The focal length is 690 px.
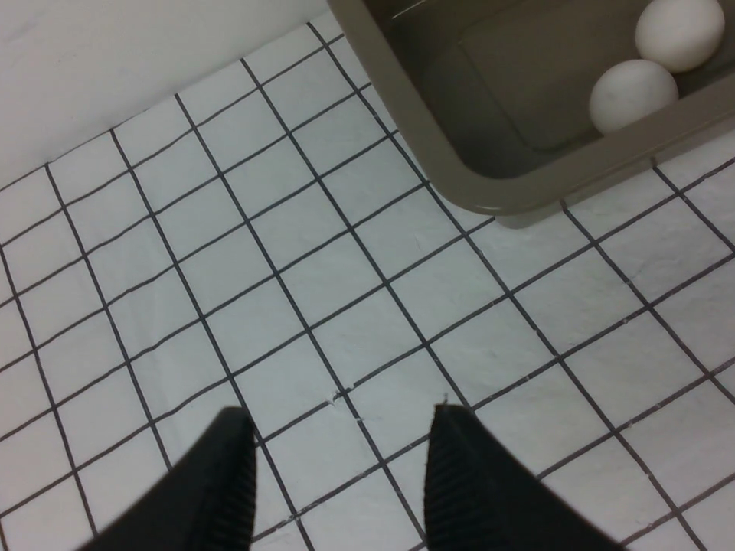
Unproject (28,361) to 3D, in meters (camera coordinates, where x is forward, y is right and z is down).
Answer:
(0.385, -0.193, 0.049)

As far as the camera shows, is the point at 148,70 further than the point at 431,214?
Yes

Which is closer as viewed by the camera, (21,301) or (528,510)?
(528,510)

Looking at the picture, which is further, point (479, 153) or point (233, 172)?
point (233, 172)

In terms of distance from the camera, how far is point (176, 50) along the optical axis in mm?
414

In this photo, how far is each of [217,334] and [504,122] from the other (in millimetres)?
195

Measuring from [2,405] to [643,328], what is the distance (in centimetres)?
33.8

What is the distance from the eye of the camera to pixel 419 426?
32.9 cm

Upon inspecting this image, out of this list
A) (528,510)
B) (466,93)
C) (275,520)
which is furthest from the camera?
(466,93)

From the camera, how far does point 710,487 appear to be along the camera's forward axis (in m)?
0.30

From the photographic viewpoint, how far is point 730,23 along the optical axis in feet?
1.26

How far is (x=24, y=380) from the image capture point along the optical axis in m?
0.38

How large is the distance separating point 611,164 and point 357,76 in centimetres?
19.6

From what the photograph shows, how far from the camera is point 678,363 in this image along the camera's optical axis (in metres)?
0.32

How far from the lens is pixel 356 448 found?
0.33 meters

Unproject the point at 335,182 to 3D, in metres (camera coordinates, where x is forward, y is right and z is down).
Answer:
(0.393, -0.018, -0.053)

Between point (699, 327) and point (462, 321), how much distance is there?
105mm

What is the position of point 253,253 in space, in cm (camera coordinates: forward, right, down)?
(38.5, -6.4, -1.2)

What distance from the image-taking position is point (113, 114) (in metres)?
0.43

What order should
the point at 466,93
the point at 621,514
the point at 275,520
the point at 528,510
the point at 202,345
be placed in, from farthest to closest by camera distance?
the point at 466,93
the point at 202,345
the point at 275,520
the point at 621,514
the point at 528,510

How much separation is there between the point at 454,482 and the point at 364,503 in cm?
23.4

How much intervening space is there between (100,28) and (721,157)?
1.087 feet

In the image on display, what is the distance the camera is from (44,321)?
39.4 centimetres
